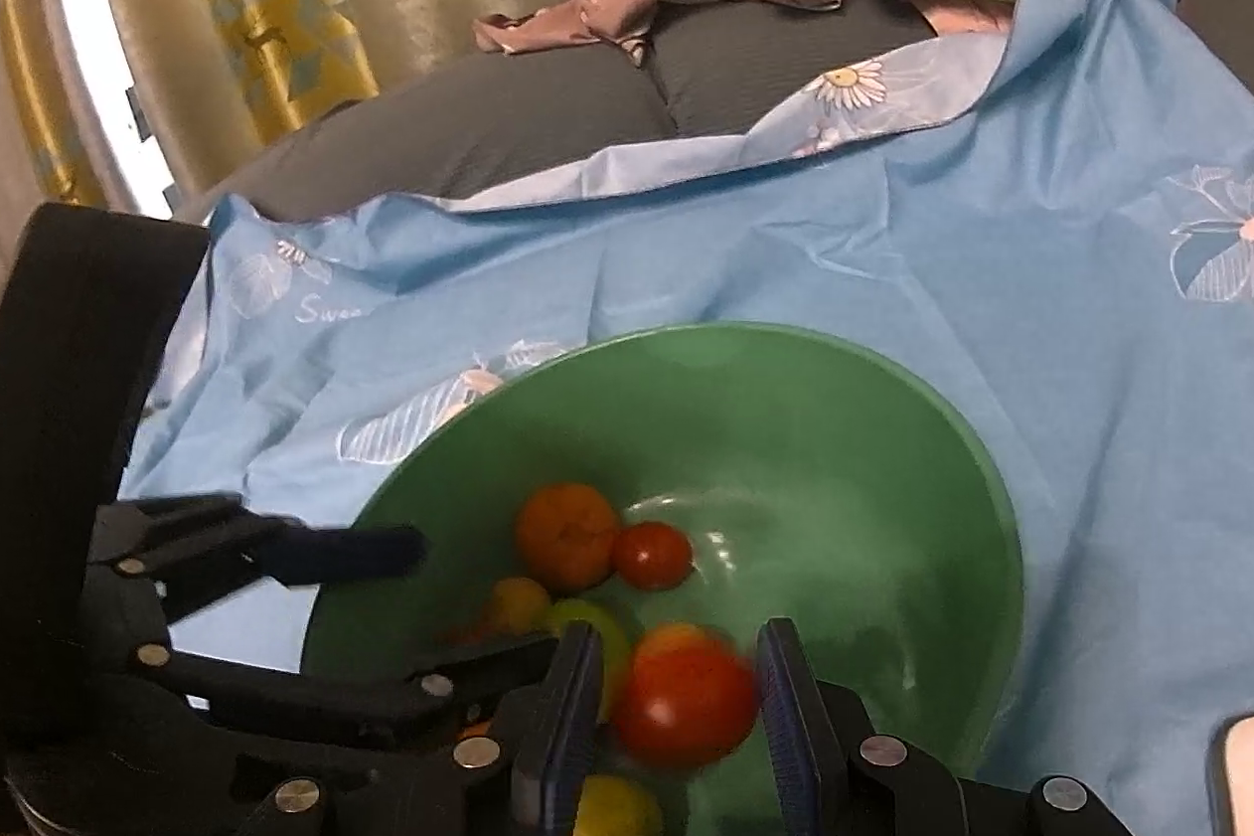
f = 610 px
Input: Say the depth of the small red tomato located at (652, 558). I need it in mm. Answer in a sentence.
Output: In camera coordinates, the small red tomato located at (652, 558) has a depth of 224 millimetres.
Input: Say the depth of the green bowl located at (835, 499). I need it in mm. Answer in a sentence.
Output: In camera coordinates, the green bowl located at (835, 499) has a depth of 219 millimetres.
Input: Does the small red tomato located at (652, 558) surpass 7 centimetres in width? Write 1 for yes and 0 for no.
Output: 0
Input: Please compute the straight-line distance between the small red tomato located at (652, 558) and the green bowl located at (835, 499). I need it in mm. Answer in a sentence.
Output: Going straight from the small red tomato located at (652, 558) to the green bowl located at (835, 499) covers 70 millimetres.
